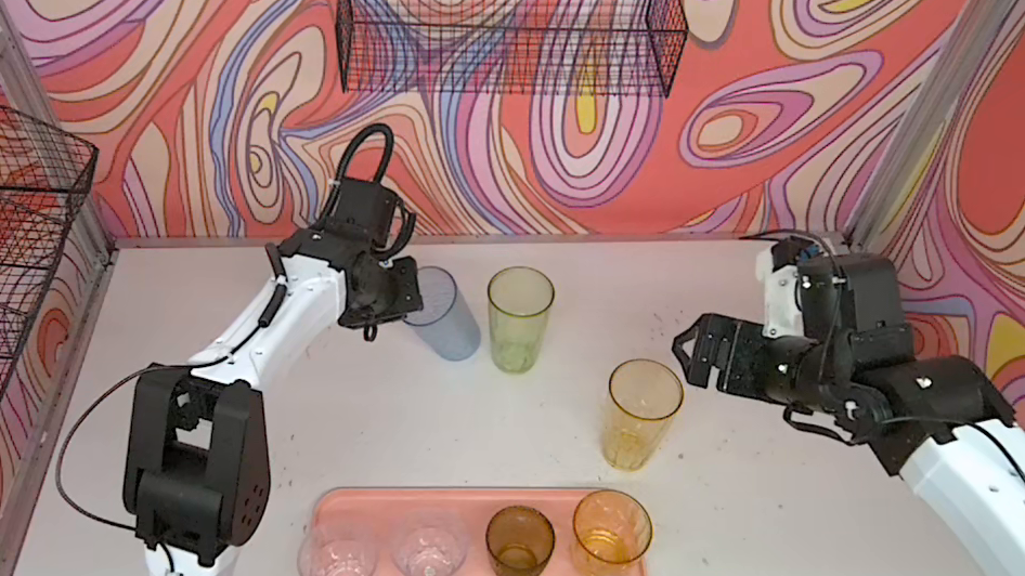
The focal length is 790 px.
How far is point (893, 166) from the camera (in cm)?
115.0
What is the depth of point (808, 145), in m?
1.147
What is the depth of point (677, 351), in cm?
76.8
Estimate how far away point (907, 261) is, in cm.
116.1
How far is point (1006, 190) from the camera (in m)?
0.905
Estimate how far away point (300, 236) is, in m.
0.747
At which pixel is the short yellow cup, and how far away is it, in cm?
(611, 531), 91.7 cm
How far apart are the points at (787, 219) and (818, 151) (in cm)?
13.2
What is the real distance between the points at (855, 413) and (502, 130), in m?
0.703
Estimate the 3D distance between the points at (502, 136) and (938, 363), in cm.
71.2
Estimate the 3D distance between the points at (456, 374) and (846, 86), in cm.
65.4
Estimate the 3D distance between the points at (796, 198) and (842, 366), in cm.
74.4
